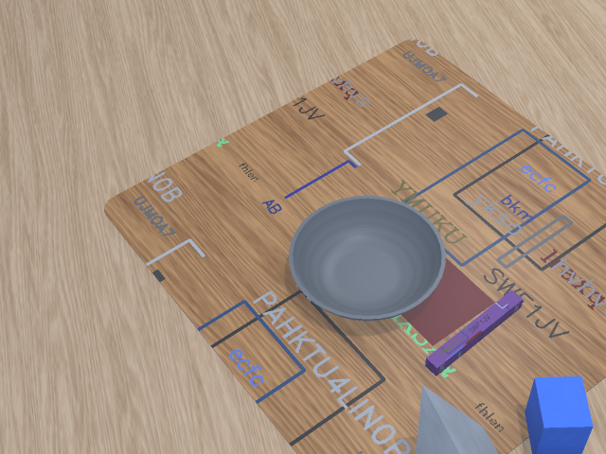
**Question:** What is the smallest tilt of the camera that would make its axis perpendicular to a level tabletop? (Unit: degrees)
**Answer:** 40 deg

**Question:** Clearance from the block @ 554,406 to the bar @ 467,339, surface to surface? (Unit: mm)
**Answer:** 60mm

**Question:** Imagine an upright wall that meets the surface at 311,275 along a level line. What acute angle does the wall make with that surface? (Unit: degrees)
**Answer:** 49 deg

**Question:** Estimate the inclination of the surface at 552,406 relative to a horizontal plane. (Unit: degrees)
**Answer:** 0 deg

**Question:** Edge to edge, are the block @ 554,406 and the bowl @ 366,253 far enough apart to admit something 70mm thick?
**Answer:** yes

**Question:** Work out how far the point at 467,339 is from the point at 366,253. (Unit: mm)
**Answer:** 110mm

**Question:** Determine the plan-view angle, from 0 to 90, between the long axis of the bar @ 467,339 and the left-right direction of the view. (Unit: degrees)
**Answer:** 40 deg

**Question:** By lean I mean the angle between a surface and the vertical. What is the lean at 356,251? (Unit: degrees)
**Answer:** 90 deg

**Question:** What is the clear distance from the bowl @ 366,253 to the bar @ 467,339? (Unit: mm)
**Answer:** 33mm

